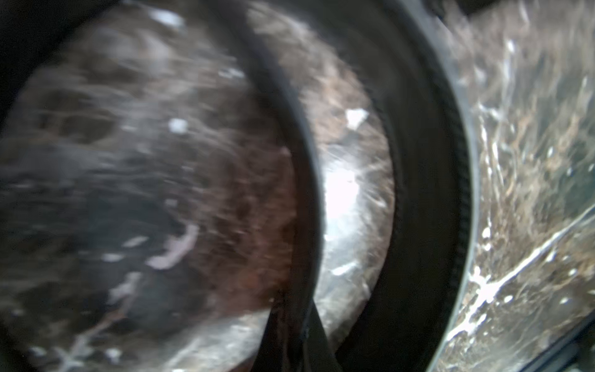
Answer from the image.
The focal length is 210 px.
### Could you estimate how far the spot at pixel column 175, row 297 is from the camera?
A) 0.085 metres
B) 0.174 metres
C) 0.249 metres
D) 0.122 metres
A

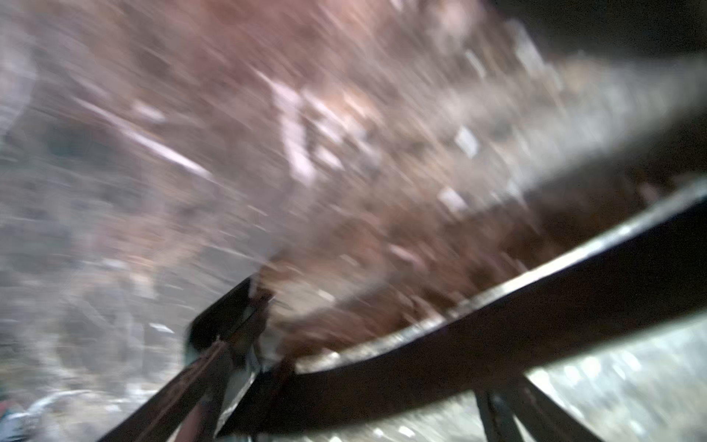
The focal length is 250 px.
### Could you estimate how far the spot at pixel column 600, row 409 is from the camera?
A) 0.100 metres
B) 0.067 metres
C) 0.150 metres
A

